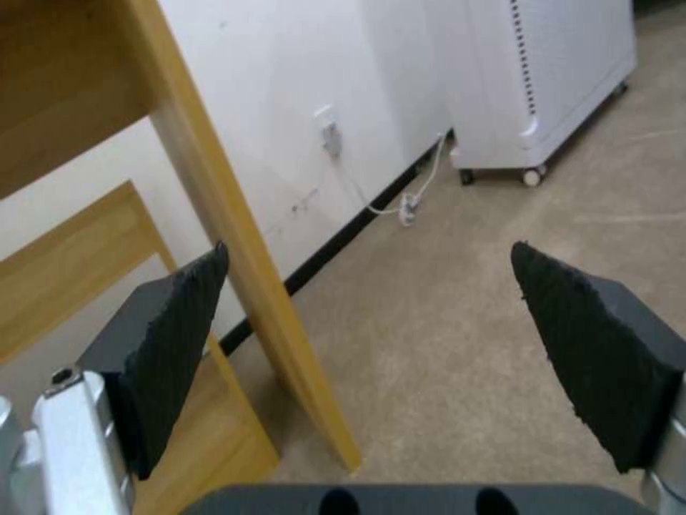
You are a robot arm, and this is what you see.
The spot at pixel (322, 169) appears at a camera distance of 50.6 in.
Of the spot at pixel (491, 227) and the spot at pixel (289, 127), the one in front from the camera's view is the spot at pixel (491, 227).
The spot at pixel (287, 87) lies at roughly 47.0 in from the camera.
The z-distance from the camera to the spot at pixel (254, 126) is 45.5 in.
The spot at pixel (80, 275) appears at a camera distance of 19.8 in.
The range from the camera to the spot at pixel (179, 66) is 17.4 in.
